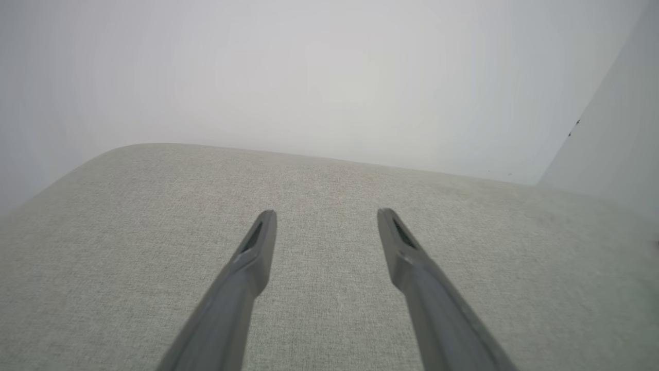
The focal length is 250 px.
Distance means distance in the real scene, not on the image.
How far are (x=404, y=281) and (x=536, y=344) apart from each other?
0.226 m

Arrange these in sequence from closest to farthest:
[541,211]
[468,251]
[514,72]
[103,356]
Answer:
[103,356], [468,251], [541,211], [514,72]

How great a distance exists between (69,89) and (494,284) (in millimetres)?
828

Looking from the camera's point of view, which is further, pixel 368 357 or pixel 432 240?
pixel 432 240

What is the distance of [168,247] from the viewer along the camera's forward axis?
241 millimetres

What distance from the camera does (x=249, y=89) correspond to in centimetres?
55.5

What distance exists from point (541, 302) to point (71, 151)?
0.929 meters

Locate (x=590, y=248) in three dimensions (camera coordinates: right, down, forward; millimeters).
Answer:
(351, 101, 323)

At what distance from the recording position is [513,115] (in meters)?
0.619

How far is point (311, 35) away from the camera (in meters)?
0.496

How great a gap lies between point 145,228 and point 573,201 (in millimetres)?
684

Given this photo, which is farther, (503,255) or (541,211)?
(541,211)

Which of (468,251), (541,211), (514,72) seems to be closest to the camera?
(468,251)

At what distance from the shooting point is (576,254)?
0.305 m

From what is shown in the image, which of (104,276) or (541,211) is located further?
(541,211)

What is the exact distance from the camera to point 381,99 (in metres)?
0.579

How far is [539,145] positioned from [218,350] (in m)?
0.864

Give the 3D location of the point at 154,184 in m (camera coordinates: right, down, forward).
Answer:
(-0.226, 0.015, 0.329)

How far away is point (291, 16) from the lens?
0.476 meters

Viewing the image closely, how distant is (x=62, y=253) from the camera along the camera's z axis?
0.224 m

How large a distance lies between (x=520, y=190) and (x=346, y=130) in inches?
14.66

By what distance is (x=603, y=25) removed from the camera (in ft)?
1.696

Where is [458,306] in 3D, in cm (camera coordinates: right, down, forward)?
(3.3, 3.3, 6.3)
